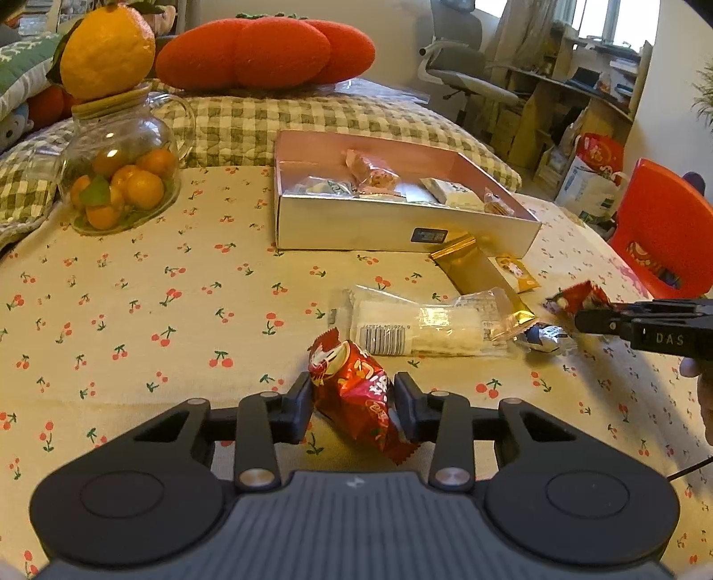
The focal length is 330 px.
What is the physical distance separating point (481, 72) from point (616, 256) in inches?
76.95

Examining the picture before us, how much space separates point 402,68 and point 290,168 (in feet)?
6.693

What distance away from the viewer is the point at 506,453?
0.250 feet

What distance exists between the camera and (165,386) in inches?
6.03

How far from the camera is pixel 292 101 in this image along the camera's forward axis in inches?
15.23

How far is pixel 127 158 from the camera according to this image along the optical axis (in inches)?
9.49

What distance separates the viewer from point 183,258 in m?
0.230

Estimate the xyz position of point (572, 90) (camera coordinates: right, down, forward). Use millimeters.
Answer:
(1337, -1294, 1375)

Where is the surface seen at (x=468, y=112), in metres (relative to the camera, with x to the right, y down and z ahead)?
(0.737, -1.215, 1.780)

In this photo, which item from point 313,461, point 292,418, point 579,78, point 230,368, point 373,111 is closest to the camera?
point 292,418

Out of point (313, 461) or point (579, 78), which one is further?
point (579, 78)

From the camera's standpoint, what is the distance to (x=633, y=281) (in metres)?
0.345

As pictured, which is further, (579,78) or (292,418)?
(579,78)

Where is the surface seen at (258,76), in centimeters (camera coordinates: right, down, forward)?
(-12.3, -29.2, 34.4)

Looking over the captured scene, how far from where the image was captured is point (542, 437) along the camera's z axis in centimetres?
7.7

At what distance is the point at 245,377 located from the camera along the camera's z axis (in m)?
0.168

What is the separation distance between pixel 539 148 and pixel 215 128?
233.7 cm

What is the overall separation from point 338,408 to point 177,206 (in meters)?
0.262

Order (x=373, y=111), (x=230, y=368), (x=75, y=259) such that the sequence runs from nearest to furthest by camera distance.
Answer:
1. (x=230, y=368)
2. (x=75, y=259)
3. (x=373, y=111)

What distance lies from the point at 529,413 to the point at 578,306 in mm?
188

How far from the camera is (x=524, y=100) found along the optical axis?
1752 millimetres

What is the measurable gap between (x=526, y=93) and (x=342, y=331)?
246.7 centimetres

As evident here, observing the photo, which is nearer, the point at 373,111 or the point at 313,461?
the point at 313,461
